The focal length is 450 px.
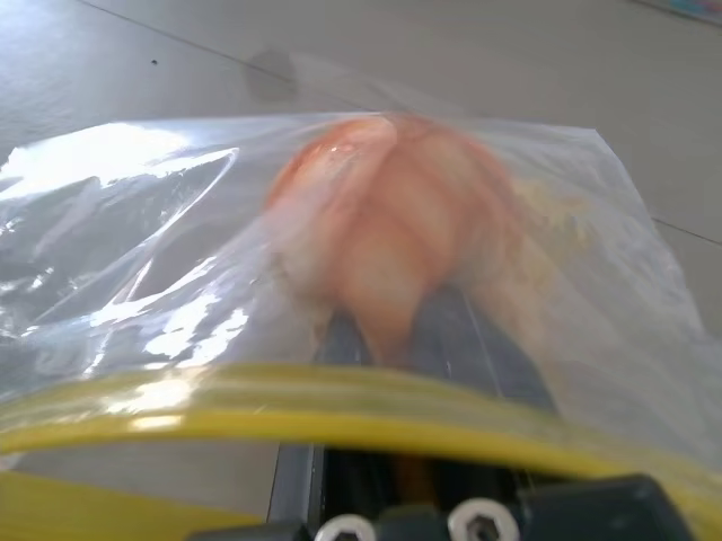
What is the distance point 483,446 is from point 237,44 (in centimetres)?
27.9

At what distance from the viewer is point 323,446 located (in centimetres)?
6.9

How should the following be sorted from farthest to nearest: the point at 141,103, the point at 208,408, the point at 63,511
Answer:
1. the point at 141,103
2. the point at 63,511
3. the point at 208,408

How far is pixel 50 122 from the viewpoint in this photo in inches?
9.29

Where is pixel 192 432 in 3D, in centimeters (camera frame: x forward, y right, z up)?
(7.7, -2.9, -2.9)

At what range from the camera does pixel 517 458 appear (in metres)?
0.066

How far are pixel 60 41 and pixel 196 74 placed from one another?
106mm

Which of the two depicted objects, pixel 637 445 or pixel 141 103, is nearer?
pixel 637 445

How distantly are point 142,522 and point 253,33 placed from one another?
27.1 centimetres

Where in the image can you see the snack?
[394, 241]

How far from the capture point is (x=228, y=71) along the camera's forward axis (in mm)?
255

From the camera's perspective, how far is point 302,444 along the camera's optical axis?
0.070 m

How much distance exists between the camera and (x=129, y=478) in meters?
0.131

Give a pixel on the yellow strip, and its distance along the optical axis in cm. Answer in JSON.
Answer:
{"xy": [306, 393], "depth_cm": 7.9}

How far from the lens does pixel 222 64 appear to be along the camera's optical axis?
0.260 metres

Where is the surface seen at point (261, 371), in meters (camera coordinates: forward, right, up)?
(0.086, -0.018, -0.020)

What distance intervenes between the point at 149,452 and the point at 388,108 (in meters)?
0.188

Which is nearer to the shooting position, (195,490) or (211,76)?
(195,490)

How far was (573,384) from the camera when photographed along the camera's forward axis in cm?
12.8
